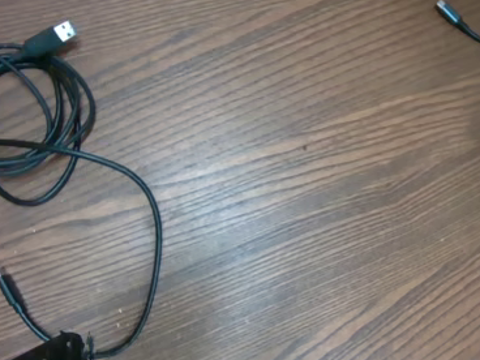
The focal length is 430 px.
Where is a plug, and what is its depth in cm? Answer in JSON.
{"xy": [42, 45], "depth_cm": 31.8}
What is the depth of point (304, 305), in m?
0.358
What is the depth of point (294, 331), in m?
0.353
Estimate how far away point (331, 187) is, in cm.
38.1
